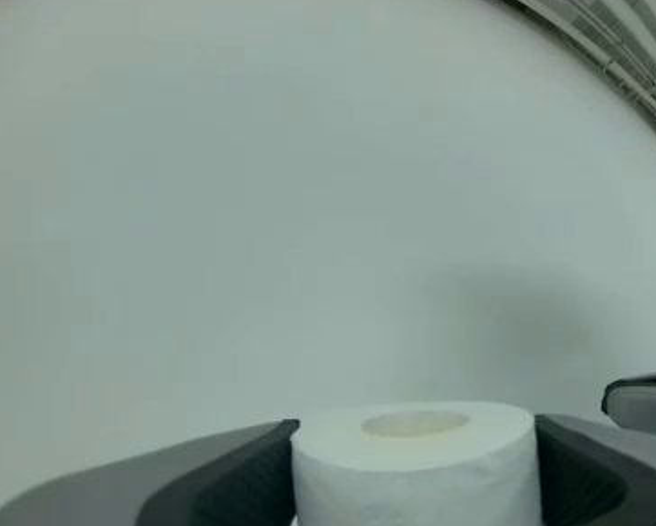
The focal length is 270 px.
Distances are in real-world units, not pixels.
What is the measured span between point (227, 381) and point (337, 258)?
12.3cm

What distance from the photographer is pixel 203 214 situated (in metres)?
0.230

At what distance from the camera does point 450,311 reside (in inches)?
8.60

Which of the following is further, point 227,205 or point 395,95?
point 395,95

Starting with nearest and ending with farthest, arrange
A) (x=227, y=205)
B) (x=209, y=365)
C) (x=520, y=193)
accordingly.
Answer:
(x=209, y=365) < (x=227, y=205) < (x=520, y=193)

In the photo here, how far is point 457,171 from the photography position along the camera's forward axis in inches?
11.75

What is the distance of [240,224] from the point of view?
0.231 meters

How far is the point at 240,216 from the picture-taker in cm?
23.4

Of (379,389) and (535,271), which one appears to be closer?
(379,389)

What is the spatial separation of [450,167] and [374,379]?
0.841 feet

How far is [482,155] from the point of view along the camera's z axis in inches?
12.74

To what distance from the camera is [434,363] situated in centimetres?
19.7

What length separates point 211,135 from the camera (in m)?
0.268

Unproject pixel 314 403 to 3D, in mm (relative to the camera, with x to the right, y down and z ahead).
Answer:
(-13, 96, 179)

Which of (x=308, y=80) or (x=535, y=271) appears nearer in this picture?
(x=535, y=271)

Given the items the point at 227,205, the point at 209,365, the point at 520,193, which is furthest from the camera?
the point at 520,193

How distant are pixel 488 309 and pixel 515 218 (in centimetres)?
14.2

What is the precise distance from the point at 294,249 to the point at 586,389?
343mm

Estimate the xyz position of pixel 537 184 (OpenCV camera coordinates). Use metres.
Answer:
(0.299, -0.129, 0.322)

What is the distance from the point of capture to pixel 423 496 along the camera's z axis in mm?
51

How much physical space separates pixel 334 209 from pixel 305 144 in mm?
84

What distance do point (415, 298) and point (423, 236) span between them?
65 mm

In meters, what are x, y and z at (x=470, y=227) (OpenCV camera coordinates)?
(0.148, -0.041, 0.263)
